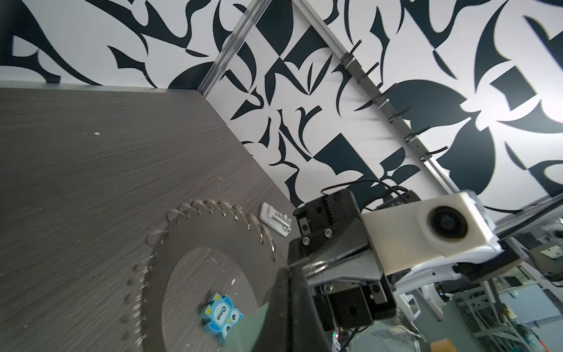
The photo places the surface at [241, 81] at a depth of 74.5 cm.
The photo places the surface at [183, 20] at a depth of 51.2 cm.
The photo places the surface at [409, 146] at a depth of 63.4 cm.
The photo places the surface at [454, 97] at a depth of 57.6 cm.
The photo places the surface at [156, 33] at a depth of 48.2 cm.
The photo places the surface at [502, 50] at a depth of 51.8 cm.
The surface at [400, 115] appears at a camera distance of 62.4 cm.
As the crow flies, the surface at [156, 33] to the surface at [183, 20] is 7.8 cm.
